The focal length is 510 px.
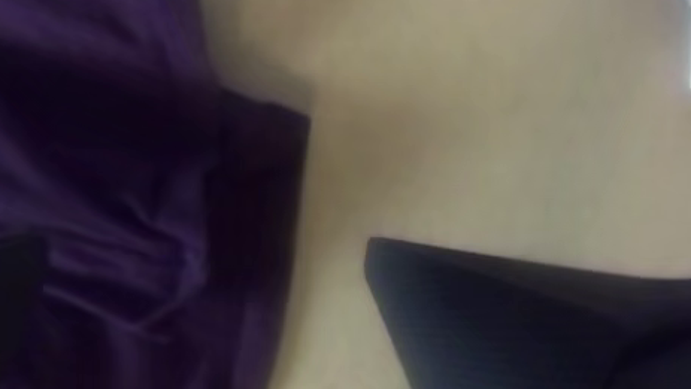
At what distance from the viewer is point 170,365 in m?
0.201

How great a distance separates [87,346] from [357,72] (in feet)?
0.525

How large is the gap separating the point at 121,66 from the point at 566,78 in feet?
0.615

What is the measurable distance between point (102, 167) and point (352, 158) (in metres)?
0.096

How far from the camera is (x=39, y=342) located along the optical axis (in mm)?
182

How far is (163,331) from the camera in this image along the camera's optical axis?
7.73 inches

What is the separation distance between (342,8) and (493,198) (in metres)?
0.101

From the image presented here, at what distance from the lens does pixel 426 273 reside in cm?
9.1

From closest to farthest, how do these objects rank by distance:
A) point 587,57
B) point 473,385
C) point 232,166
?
point 473,385
point 232,166
point 587,57

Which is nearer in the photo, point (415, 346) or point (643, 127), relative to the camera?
point (415, 346)

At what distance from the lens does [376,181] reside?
0.676 ft

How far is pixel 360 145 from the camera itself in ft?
0.665

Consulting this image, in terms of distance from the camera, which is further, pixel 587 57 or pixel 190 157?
pixel 587 57

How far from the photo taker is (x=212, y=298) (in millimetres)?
199

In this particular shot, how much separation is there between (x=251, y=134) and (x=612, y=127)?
16.8 centimetres

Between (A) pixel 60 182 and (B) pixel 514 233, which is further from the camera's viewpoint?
(B) pixel 514 233

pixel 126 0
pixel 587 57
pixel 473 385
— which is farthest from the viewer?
pixel 587 57

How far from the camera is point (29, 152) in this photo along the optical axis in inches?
6.21

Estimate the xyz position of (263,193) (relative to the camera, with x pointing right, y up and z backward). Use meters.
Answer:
(-0.032, 0.001, -0.196)

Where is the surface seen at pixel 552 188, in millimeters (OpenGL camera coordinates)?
(95, 0, -219)

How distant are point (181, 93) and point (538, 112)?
14.9 centimetres

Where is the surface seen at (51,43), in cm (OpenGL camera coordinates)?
(-10.9, 5.5, -16.3)

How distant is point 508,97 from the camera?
0.209 m
